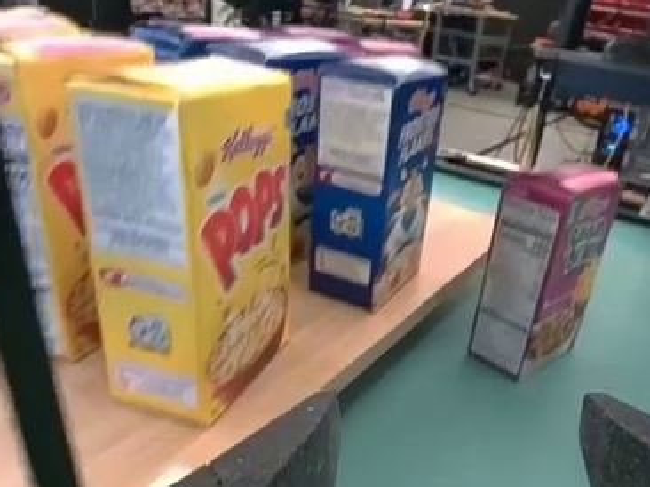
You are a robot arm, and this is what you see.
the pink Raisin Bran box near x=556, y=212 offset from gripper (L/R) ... Right: 67 millimetres.
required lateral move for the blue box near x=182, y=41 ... Left.
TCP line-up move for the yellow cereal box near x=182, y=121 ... Left: 77 millimetres, up: 52 millimetres.
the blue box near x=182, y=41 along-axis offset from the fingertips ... 242 millimetres.
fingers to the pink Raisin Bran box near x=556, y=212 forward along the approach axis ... 209 millimetres.
